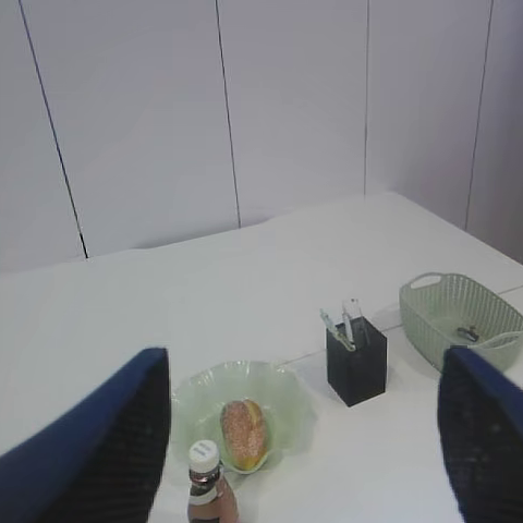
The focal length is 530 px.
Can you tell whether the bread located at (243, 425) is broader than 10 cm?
Nope
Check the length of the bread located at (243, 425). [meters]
Looks like 0.092 m.
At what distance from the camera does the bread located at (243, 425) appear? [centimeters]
Somewhere near 75.1 cm.
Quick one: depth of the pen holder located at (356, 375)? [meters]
The depth is 0.833 m.
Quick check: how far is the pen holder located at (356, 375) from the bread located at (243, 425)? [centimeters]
~19.4 cm
